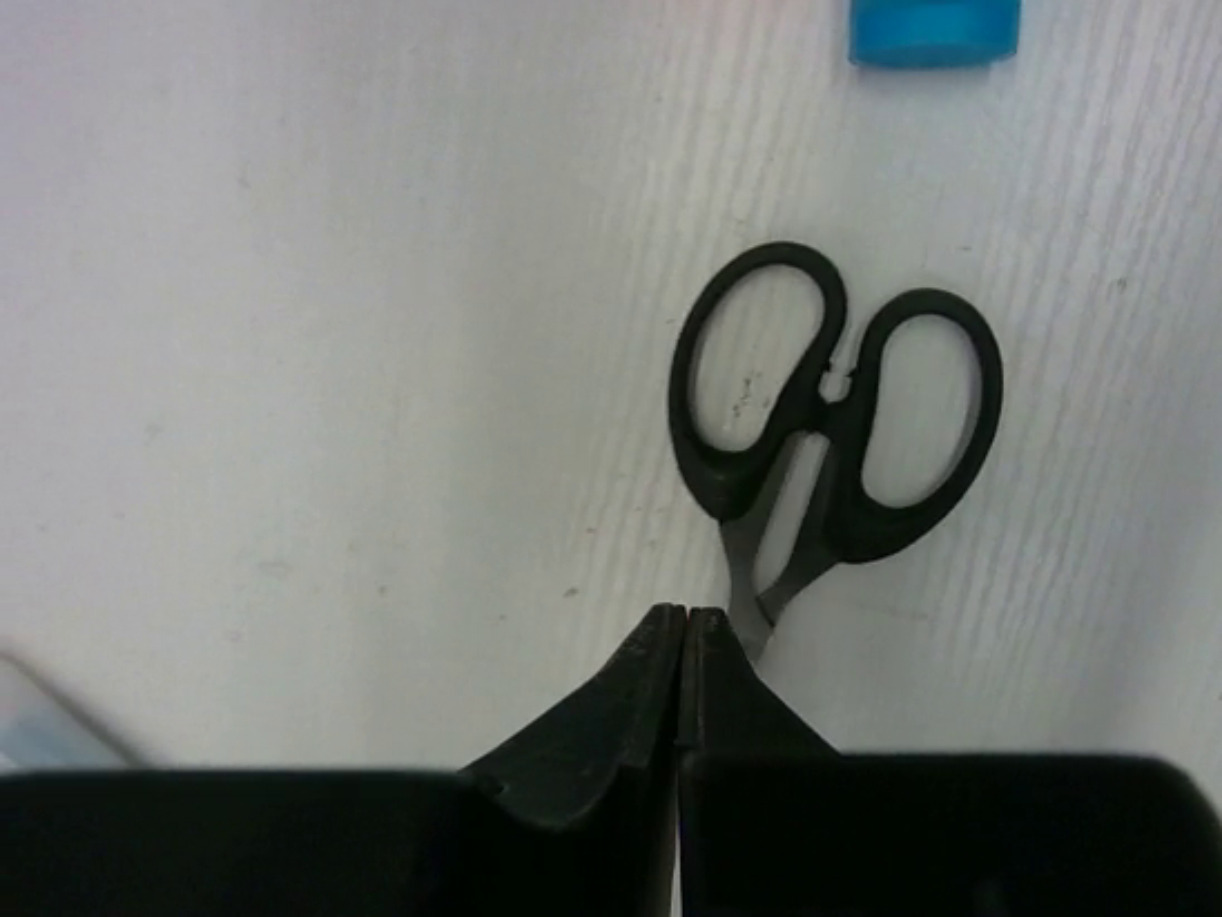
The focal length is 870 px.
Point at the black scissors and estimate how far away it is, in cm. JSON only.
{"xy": [736, 485], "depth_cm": 16.8}
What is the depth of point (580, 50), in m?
0.154
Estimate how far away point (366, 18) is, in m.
0.158
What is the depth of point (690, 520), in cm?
17.5
